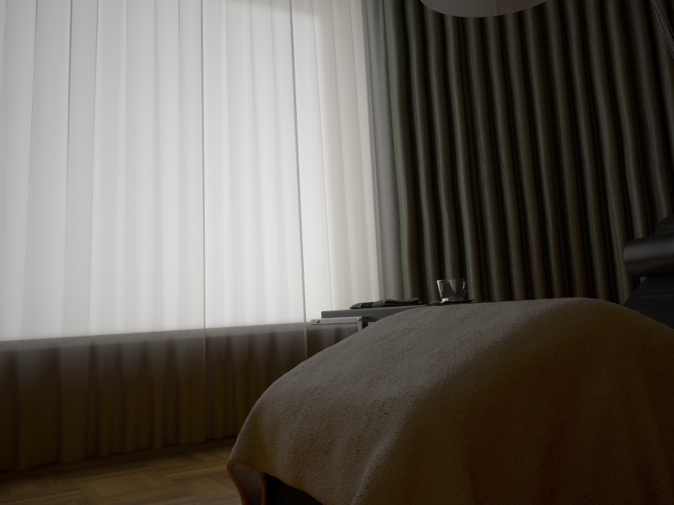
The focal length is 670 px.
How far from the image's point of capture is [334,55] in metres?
3.24

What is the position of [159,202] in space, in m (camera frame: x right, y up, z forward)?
(-0.72, 0.20, 2.74)

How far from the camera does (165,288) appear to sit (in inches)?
109

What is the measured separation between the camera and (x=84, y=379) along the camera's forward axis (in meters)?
2.55

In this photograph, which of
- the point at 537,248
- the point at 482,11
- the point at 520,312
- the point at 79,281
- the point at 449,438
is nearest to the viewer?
the point at 449,438

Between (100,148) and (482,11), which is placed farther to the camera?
(100,148)

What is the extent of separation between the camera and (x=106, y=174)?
2668 mm

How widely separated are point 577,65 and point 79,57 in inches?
87.2

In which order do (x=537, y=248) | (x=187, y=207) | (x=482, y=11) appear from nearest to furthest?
(x=482, y=11) → (x=187, y=207) → (x=537, y=248)

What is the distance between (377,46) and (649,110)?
1.35 meters

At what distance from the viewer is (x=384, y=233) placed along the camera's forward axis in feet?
10.8

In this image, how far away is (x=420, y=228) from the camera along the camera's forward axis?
3.30m

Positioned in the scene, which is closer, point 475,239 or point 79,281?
point 79,281

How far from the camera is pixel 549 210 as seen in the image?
3.10 meters

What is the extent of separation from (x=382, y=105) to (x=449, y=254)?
839 millimetres

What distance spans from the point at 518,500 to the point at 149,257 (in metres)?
1.96

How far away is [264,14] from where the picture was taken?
3.12 m

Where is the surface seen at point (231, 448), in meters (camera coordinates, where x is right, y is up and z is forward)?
(-0.42, -0.78, 2.78)

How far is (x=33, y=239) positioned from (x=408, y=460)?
6.32 feet

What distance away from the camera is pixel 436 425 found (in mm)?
1077

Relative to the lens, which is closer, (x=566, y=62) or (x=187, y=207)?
(x=187, y=207)

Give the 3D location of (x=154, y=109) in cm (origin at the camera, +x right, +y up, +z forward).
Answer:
(-75, 59, 277)

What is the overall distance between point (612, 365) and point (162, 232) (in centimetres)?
195
